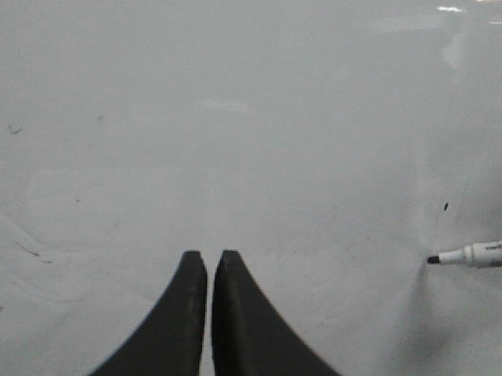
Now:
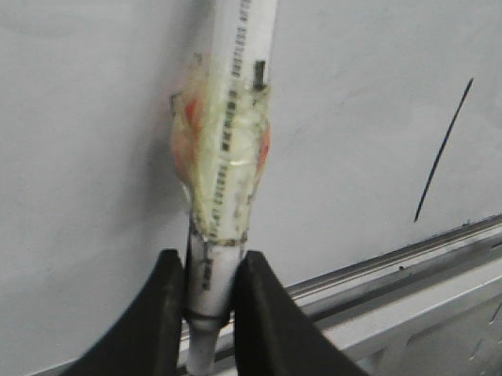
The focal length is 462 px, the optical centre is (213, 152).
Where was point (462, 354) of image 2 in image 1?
out of view
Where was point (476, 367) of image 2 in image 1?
out of view
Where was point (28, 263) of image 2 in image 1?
out of view
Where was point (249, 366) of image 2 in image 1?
on the gripper
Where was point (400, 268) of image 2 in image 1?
out of view
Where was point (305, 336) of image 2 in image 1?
on the gripper
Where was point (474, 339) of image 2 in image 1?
out of view
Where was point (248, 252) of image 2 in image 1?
on the gripper
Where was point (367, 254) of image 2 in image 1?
out of view
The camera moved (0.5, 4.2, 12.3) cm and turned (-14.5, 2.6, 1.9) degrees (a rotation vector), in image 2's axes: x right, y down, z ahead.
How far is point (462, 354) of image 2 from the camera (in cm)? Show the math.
In image 1: out of view, so can't triangulate
Estimated depth ≈ 37.4 cm
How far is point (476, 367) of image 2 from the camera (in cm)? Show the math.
In image 1: out of view, so can't triangulate
Estimated depth ≈ 41.0 cm
